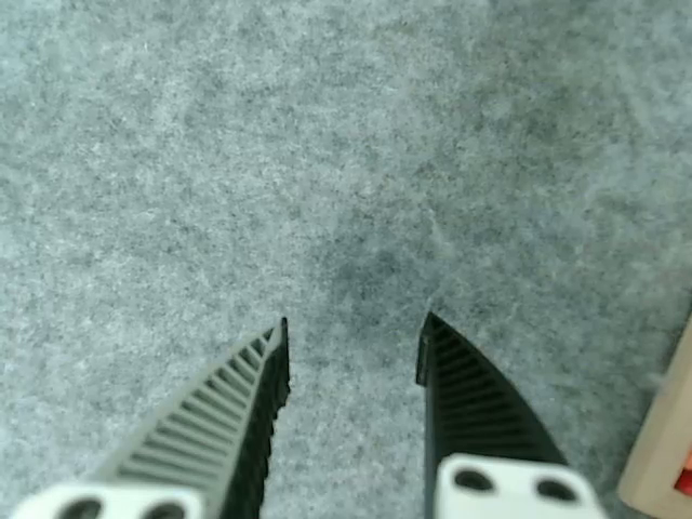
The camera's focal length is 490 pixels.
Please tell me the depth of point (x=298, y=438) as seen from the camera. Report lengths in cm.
~14.7 centimeters
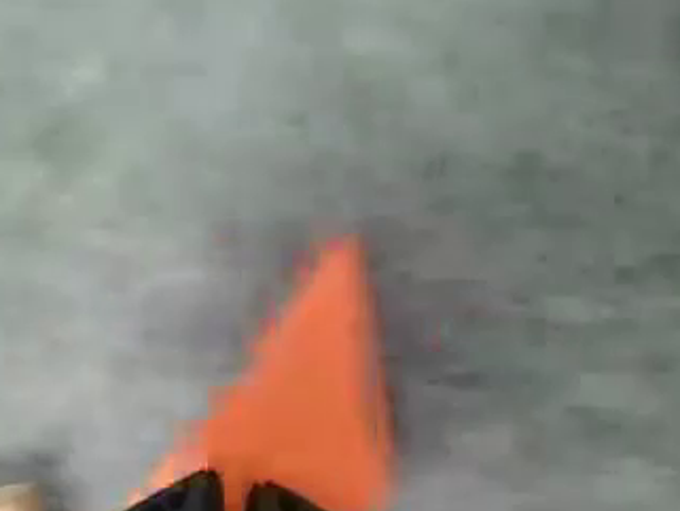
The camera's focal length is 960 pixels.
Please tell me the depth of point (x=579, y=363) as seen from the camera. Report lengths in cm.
~13.6 centimeters
